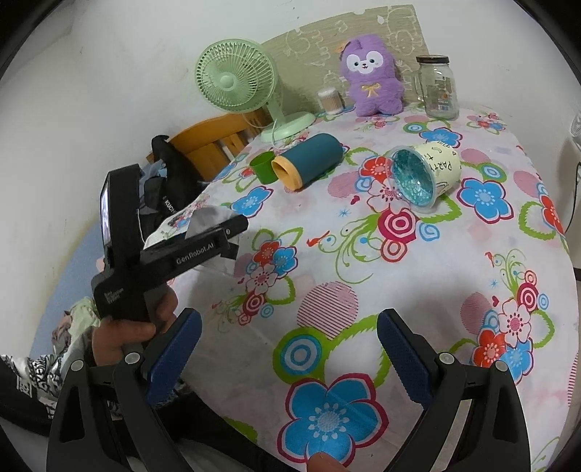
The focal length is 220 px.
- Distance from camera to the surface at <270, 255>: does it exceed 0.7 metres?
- no
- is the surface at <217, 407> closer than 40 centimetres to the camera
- yes
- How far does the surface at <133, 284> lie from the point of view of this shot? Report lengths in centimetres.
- The depth is 13.7 centimetres.
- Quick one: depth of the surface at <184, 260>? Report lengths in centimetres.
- It's about 16.1 centimetres away.
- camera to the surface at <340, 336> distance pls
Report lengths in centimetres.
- I'd estimate 18.2 centimetres.
